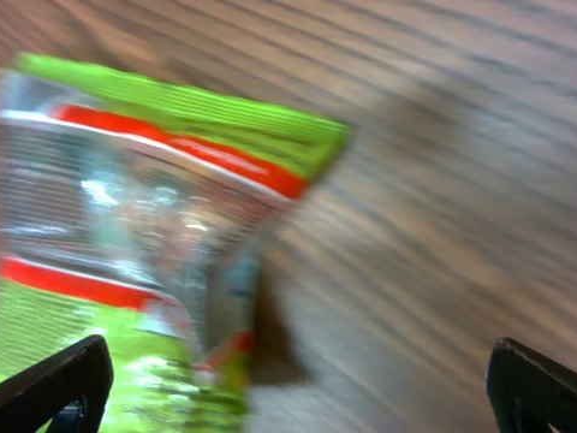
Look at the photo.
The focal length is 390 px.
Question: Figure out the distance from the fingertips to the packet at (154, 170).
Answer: 10.2 centimeters

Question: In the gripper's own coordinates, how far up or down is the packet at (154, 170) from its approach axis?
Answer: up: 2.1 centimeters

